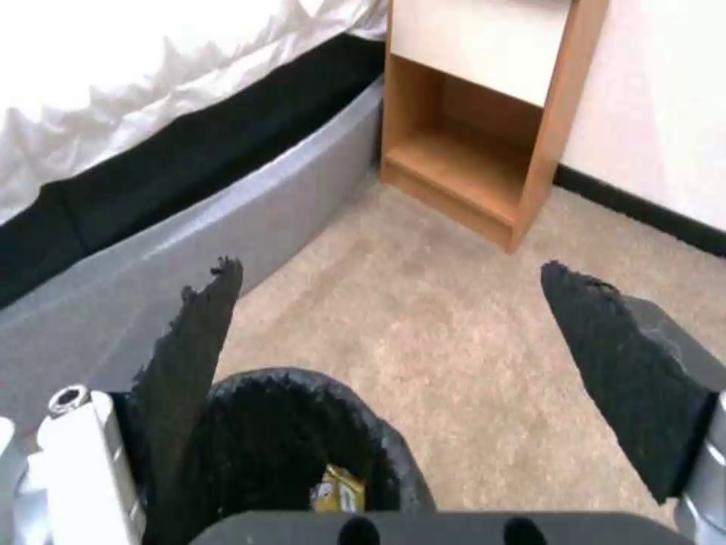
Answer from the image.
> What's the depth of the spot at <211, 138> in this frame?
Maybe 25.2 in.
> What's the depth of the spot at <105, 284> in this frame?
Maybe 22.3 in.
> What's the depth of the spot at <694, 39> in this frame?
Maybe 31.1 in.
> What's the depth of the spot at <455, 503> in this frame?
Maybe 21.9 in.
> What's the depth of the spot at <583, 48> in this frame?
Maybe 30.8 in.
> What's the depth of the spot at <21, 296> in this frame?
Maybe 20.2 in.
